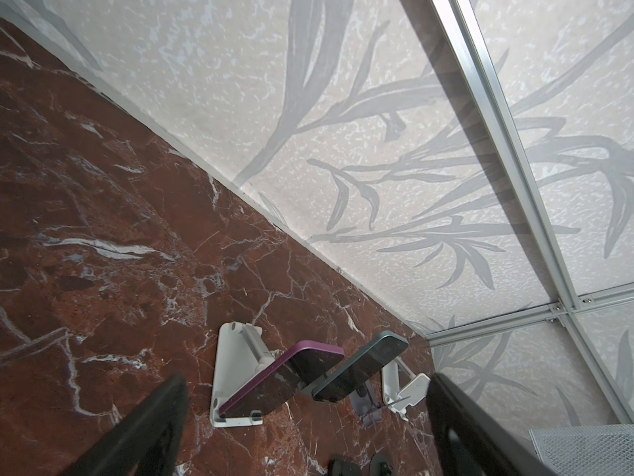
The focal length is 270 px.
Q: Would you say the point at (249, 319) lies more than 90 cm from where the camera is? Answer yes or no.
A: No
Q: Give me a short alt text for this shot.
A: Two phones on stands on a marble-look surface
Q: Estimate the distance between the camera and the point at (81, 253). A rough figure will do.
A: 27 cm
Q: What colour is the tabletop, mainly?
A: It's mostly reddish-brown with pale veins.
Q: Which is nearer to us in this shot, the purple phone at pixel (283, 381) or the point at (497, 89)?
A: The purple phone at pixel (283, 381)
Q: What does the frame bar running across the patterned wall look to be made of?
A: It looks like metal, probably aluminium.
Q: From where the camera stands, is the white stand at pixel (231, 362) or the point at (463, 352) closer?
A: The white stand at pixel (231, 362)
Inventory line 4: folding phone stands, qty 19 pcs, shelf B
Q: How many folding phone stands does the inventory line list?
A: 19 pcs
